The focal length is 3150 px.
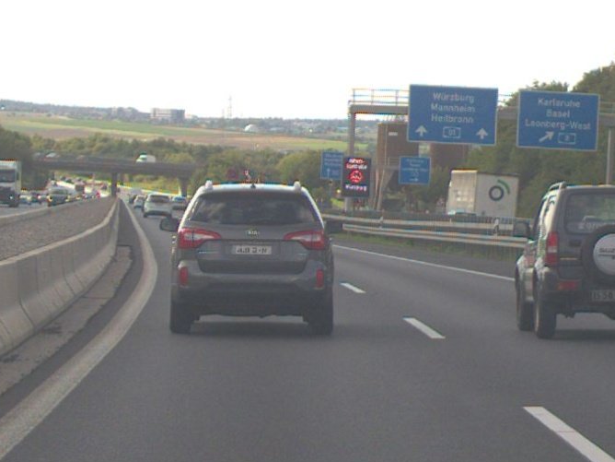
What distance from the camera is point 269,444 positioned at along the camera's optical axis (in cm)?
1961

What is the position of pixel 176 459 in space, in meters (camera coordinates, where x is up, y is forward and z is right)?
(-1.32, 18.43, -0.77)

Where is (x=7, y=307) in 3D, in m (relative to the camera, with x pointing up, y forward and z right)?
(-0.73, 30.04, -2.85)

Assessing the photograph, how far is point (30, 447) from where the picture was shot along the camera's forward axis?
1922 cm

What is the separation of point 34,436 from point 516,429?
10.5 ft

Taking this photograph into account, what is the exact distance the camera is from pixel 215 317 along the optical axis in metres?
34.0

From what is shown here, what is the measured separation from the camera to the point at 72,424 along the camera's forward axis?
69.6 ft

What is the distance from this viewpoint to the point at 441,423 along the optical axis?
70.8 ft

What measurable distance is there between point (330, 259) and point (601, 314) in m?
3.00

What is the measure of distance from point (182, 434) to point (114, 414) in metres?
1.92

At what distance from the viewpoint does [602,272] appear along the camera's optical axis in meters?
33.7

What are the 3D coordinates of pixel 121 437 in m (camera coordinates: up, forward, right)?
(-1.30, 20.11, -1.18)

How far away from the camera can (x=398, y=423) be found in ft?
70.7

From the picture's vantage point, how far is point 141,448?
19276 millimetres

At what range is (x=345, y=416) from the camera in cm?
2229
